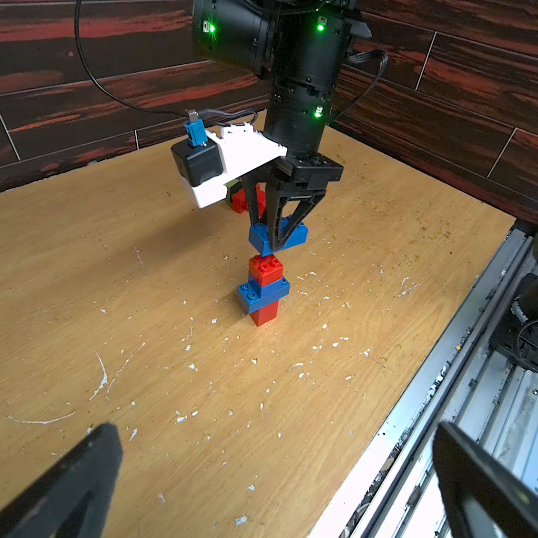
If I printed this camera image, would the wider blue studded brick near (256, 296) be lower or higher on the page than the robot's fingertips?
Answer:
higher
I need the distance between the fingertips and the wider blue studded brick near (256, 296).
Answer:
30.4 cm
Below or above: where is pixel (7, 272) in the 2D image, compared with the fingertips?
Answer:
above
